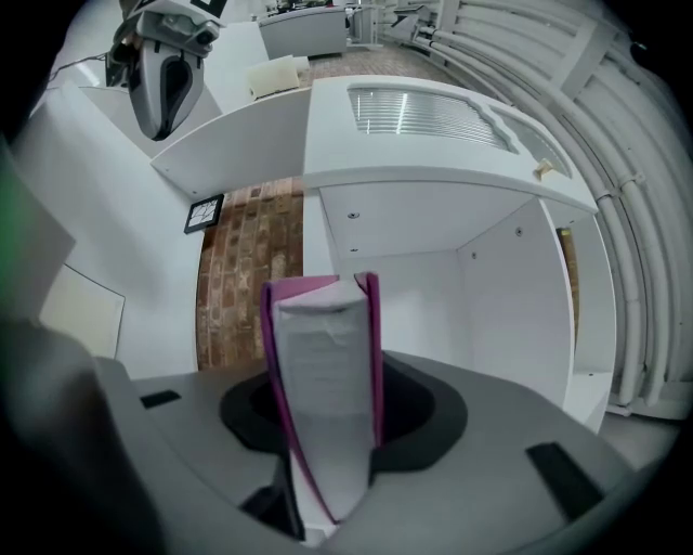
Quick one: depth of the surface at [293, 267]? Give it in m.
Close to 0.457 m.

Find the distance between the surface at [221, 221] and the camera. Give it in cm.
About 51.6 cm from the camera.

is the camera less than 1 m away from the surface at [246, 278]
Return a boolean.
true

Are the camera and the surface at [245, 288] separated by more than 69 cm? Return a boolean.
false

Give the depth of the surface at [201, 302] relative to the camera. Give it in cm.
Approximately 44.7 cm.

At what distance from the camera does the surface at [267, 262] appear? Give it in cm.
It's roughly 46.5 cm from the lens.

